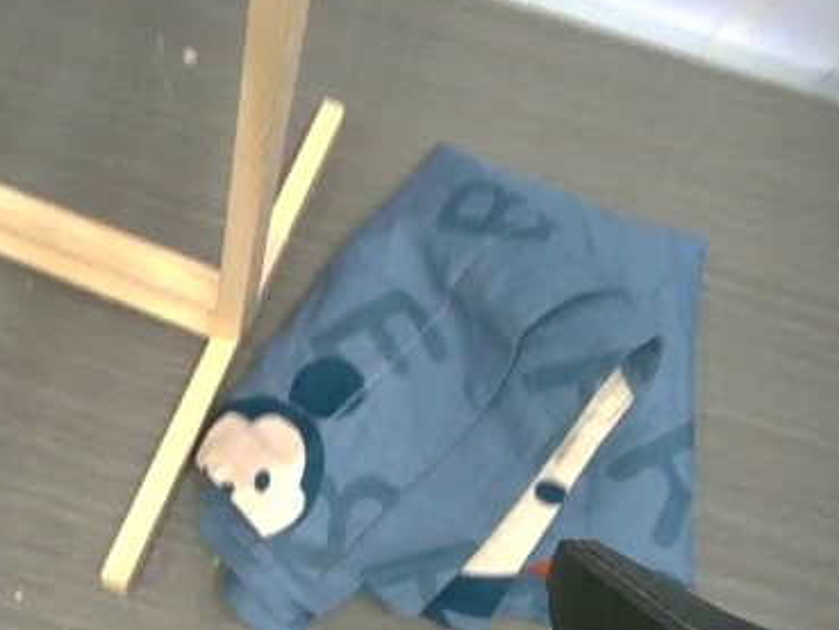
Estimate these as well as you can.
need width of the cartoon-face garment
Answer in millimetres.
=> 218 mm
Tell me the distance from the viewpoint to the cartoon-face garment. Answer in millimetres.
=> 449 mm
